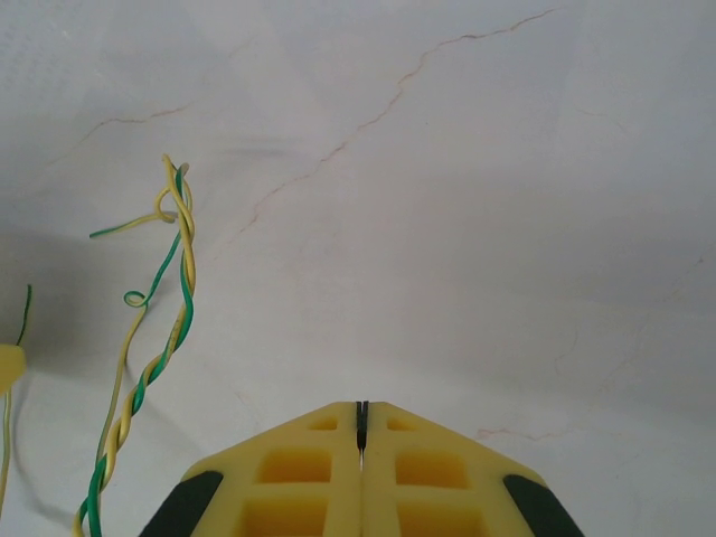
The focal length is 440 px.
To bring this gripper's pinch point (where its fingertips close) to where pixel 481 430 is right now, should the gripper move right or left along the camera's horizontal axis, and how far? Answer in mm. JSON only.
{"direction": "right", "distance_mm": 53}

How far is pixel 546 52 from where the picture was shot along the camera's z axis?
229mm

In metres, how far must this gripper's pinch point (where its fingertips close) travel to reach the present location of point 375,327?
0.12

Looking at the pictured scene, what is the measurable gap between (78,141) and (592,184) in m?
0.33

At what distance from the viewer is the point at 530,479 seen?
63 millimetres

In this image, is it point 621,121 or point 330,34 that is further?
point 330,34

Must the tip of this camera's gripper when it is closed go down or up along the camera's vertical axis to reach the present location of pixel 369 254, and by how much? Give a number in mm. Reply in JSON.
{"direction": "up", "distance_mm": 41}

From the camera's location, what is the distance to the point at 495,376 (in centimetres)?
19.2

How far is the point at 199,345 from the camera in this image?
0.24 metres

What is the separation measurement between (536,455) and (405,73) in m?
0.21

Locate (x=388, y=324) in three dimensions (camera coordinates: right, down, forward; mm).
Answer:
(16, 27, 212)

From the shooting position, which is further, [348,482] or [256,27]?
[256,27]

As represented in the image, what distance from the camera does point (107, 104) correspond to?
0.32 m

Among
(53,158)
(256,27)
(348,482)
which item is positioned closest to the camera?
(348,482)

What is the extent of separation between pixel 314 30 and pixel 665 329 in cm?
25.5

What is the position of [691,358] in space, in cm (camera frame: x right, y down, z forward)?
(13.4, 3.6, 17.3)

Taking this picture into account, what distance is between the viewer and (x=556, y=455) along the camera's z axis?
6.97 inches

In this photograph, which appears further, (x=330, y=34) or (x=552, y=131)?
(x=330, y=34)

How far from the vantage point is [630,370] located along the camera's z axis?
0.585 ft

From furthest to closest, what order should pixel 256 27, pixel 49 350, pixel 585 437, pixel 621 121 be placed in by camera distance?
pixel 256 27, pixel 49 350, pixel 621 121, pixel 585 437

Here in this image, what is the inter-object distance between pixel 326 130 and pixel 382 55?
5.7 centimetres

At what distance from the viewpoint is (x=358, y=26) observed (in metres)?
0.27

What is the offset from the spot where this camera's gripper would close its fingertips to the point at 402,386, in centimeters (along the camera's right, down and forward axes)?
(2.0, 2.1, 10.8)

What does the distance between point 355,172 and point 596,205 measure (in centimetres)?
12.1

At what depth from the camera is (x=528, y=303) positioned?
0.20m

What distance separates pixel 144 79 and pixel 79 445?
0.24 metres

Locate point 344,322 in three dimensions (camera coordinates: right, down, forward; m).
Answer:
(-0.006, 0.027, 0.219)
